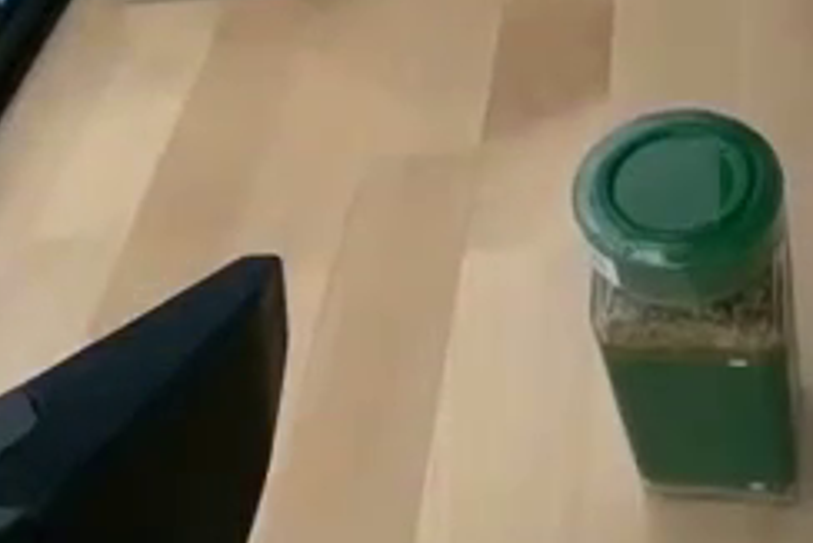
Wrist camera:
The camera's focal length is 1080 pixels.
The width of the green-lidded jar at 678,191 is 43 millimetres.
The distance from the camera to the green-lidded jar at 678,191 is 229 millimetres.
